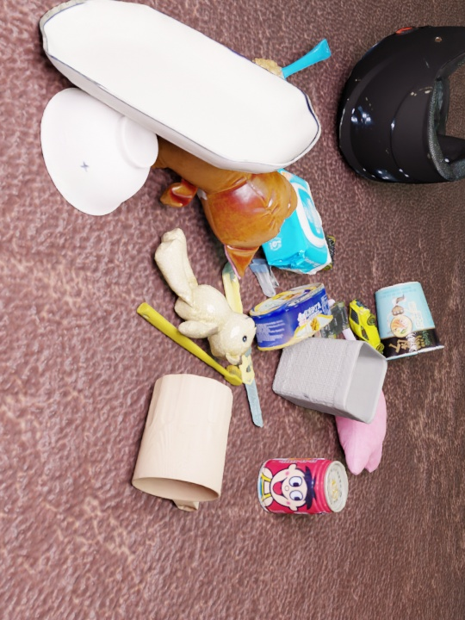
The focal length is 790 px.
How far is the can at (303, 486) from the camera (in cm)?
95.8
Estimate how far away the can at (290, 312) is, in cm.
99.5
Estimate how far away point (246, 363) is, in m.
0.93
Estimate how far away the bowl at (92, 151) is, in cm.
72.3
